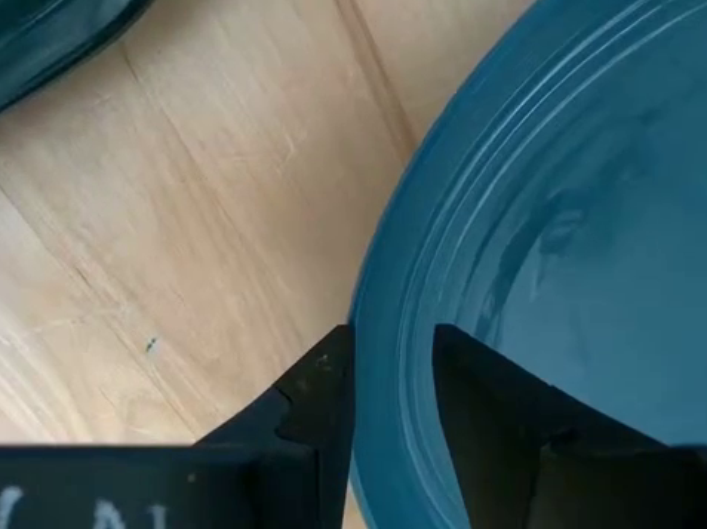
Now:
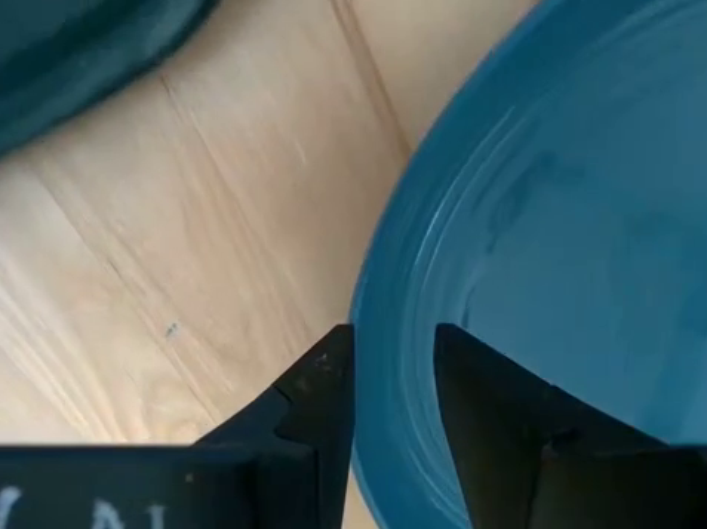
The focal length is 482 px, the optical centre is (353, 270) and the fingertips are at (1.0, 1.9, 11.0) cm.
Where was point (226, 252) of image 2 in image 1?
[208, 258]
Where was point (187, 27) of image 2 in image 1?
out of view
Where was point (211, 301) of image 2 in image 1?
[193, 313]
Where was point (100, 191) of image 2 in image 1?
[61, 192]
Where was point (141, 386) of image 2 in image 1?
[119, 407]
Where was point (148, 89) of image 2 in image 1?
[110, 69]
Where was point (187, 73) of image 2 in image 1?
[153, 50]
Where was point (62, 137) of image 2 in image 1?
[17, 131]
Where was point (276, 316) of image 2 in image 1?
[268, 328]
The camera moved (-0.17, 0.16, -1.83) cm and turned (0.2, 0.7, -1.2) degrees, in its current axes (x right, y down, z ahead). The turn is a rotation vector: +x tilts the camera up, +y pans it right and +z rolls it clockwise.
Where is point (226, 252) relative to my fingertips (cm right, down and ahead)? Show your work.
Same point in image 1: (208, 258)
Lens distortion: small
With the camera's turn undone = (208, 258) rotated by (-0.2, -0.7, 1.2) degrees = (202, 257)
Shift in x = 202 - 226 = -24 px
Pixels from centre = 202 - 353 = -151 px
Depth = (focal length × move right - pixels from centre × move ahead) / shift = (482 × (-0.17) - (-151) × (-1.83)) / (-24) = (-81.94 - 276.33) / (-24) = -358.27 / (-24) = 14.9 cm
Right of the camera = (x - centre x) × depth / focal length = (226 - 353) × 14.9 / 482 = -3.9 cm
Down from the camera = (y - centre y) × depth / focal length = (252 - 270) × 14.9 / 482 = -0.6 cm
Offset = (right, down, depth) - fingertips = (-3.9, -0.6, 14.9) - (1.0, 1.9, 11.0) = (-4.9, -2.5, 3.9) cm
Between the fingers? no
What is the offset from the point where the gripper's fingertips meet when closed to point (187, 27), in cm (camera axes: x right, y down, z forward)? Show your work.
Same point in image 1: out of view, so can't triangulate
Depth ≈ 10.6 cm
Right of the camera = (x - centre x) × depth / focal length = (187 - 353) × 10.6 / 482 = -3.7 cm
Down from the camera = (y - centre y) × depth / focal length = (27 - 270) × 10.6 / 482 = -5.3 cm
Offset = (right, down, depth) - fingertips = (-3.7, -5.3, 10.6) - (1.0, 1.9, 11.0) = (-4.7, -7.2, -0.4) cm
Between the fingers? no
